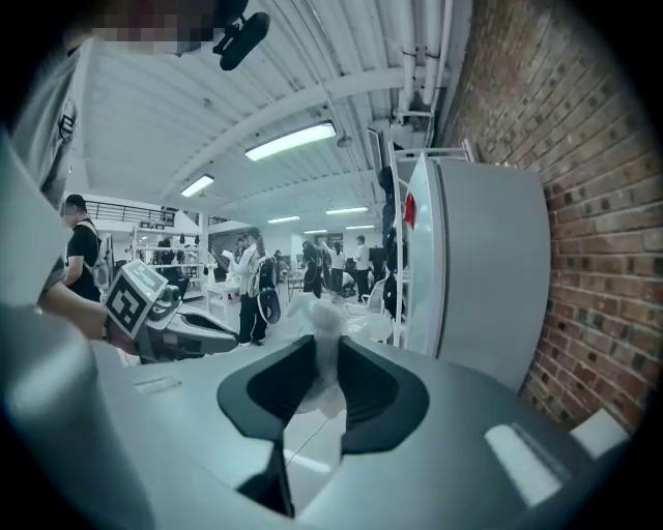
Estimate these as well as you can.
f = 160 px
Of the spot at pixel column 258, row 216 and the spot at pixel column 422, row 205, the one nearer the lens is the spot at pixel column 422, row 205.
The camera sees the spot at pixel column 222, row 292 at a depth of 1.82 m.
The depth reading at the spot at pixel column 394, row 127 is 1.32 m.
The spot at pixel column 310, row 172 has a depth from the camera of 2.92 m.
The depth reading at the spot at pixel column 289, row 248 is 4.40 m.
